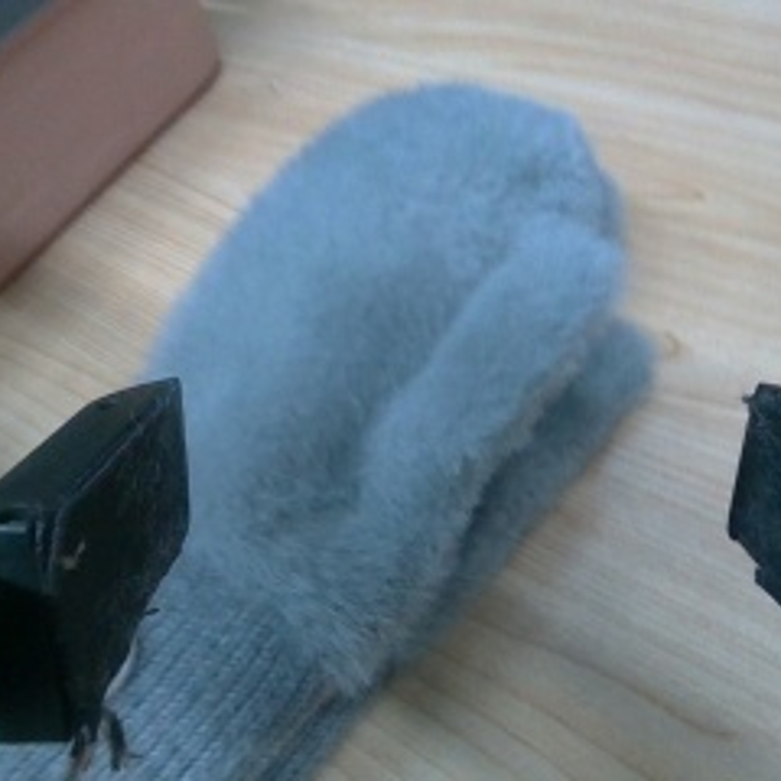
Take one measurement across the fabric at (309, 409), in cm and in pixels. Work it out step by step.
True size ≈ 10.8 cm
Edges: (179, 300), (498, 568)
Size in the image = √((498 - 179)² + (568 - 300)²) = 417 px
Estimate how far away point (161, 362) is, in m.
0.178
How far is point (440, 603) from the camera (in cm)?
18.3
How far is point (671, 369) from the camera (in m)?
0.209
